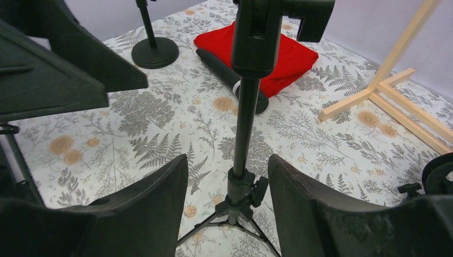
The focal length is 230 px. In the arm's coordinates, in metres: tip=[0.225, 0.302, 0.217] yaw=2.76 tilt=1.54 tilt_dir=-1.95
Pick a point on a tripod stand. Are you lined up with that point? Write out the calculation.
Tripod stand: pixel (260, 13)
Spot straight below the gripper: (229, 240)
Offset right in the picture ≈ 0.014 m
Offset up in the picture ≈ 0.011 m
Picture right, in the arm's axes = (cos(yaw), sin(yaw)) = (cos(2.76), sin(2.76)) = (-0.928, 0.372)
Picture up, in the arm's axes = (-sin(yaw), cos(yaw)) = (-0.372, -0.928)
Move = offset right * picture right + offset up * picture up = 0.014 * (-0.928, 0.372) + 0.011 * (-0.372, -0.928) = (-0.017, -0.005) m
Target = tip + move = (0.225, 0.302) + (-0.017, -0.005) = (0.208, 0.297) m
Distance to move = sqrt((-0.017)^2 + (-0.005)^2) = 0.018 m
Lined up (within 0.02 m)? 0.018 < 0.02, so yes
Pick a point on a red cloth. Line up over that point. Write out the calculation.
Red cloth: pixel (296, 60)
Spot straight below the gripper: (229, 240)
Offset right in the picture ≈ 0.153 m
Offset up in the picture ≈ 0.367 m
Picture right, in the arm's axes = (cos(yaw), sin(yaw)) = (cos(2.76), sin(2.76)) = (-0.928, 0.372)
Picture up, in the arm's axes = (-sin(yaw), cos(yaw)) = (-0.372, -0.928)
Move = offset right * picture right + offset up * picture up = 0.153 * (-0.928, 0.372) + 0.367 * (-0.372, -0.928) = (-0.279, -0.284) m
Target = tip + move = (0.225, 0.302) + (-0.279, -0.284) = (-0.054, 0.018) m
Distance to move = sqrt((-0.279)^2 + (-0.284)^2) = 0.398 m
Lined up before the move (within 0.02 m)? 0.398 >= 0.02, so no
